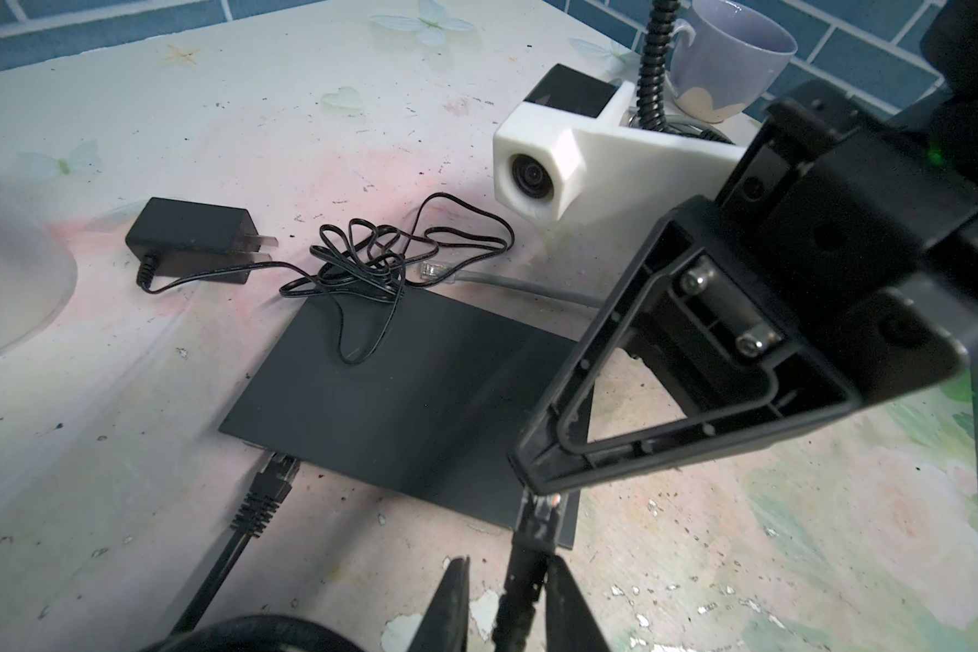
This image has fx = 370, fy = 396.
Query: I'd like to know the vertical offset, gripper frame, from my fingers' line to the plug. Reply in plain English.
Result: On the wrist cam picture, the plug is away from where the fingers aim, vertically, by 1.5 centimeters up.
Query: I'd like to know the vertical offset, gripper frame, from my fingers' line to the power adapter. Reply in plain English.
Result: On the wrist cam picture, the power adapter is away from where the fingers aim, vertically, by 5.5 centimeters up.
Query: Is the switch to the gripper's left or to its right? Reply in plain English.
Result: In the photo, the switch is found to the left of the gripper.
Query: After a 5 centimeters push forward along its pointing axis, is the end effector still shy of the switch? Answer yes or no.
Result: Yes.
